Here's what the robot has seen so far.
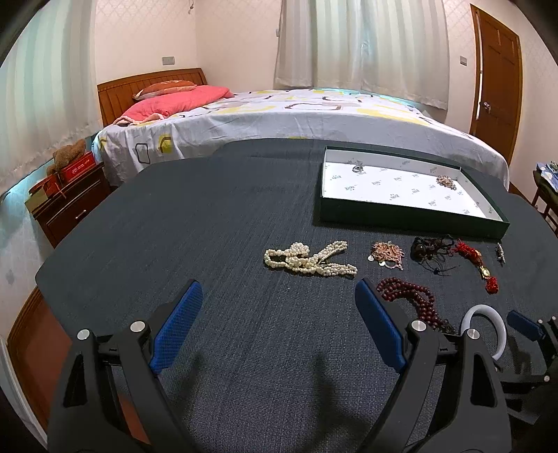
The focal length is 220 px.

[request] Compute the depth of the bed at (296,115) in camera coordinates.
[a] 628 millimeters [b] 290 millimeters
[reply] [a] 628 millimeters
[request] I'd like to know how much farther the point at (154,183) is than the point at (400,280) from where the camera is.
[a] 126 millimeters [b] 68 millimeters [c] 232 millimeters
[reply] [c] 232 millimeters
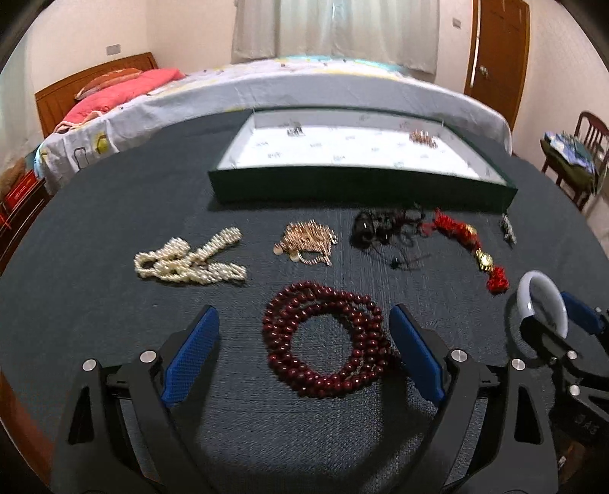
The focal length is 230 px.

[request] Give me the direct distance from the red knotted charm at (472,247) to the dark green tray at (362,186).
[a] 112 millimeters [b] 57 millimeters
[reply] [a] 112 millimeters
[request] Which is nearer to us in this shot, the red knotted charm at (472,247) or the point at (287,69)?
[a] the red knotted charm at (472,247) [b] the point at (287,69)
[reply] [a] the red knotted charm at (472,247)
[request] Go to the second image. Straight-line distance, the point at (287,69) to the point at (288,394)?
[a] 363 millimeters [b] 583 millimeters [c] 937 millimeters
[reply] [c] 937 millimeters
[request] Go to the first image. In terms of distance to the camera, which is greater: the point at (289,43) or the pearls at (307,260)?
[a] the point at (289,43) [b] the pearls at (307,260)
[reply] [a] the point at (289,43)
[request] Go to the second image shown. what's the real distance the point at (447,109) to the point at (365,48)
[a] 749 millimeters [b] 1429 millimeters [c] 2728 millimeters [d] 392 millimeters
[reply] [b] 1429 millimeters
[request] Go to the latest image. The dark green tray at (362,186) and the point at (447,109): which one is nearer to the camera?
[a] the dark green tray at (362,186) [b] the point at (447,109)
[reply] [a] the dark green tray at (362,186)
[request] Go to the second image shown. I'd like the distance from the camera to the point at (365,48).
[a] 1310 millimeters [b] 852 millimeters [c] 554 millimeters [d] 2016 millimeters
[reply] [a] 1310 millimeters
